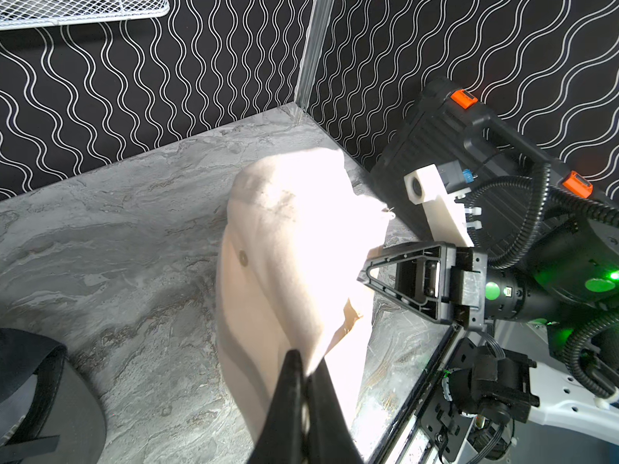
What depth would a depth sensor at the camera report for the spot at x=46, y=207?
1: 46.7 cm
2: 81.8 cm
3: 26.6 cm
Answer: 1
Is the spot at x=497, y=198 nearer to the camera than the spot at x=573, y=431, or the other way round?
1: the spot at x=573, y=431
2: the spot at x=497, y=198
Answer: 1
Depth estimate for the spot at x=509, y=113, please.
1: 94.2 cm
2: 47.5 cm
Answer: 2
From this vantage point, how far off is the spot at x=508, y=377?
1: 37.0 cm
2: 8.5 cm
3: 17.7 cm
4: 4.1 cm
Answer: 1
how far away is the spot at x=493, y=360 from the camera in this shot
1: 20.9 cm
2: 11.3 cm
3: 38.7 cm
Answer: 3
